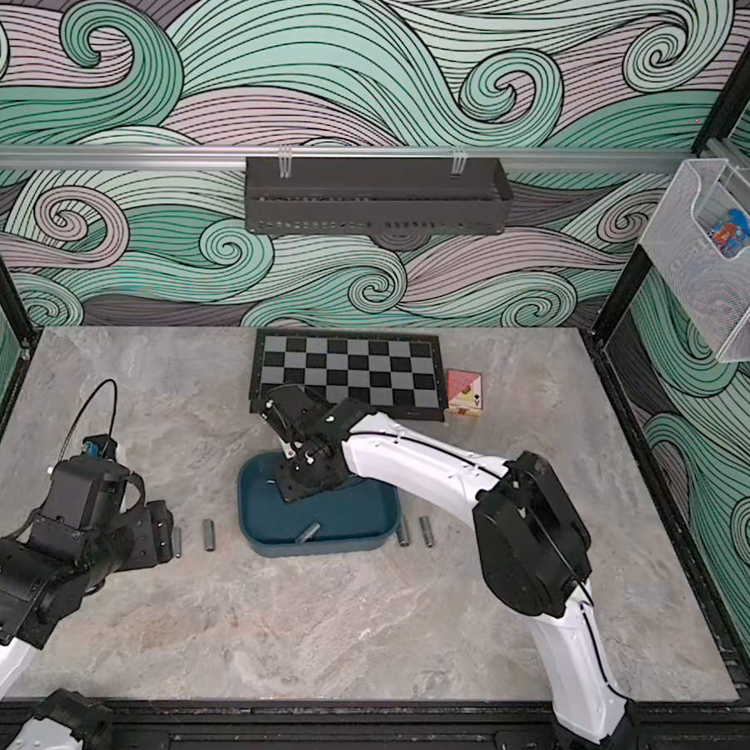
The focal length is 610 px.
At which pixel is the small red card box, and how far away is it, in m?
(464, 388), 1.119 m
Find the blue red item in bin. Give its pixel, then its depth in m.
(735, 228), 0.843 m
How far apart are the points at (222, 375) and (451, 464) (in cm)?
65.5
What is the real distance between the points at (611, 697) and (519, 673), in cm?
20.5
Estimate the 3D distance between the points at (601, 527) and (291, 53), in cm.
86.1
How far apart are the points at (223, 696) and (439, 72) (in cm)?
92.8
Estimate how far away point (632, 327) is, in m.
1.173
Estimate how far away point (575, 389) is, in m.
1.147
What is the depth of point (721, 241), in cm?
85.7
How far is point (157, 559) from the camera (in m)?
0.645
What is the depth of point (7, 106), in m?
0.925
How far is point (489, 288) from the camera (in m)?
1.199
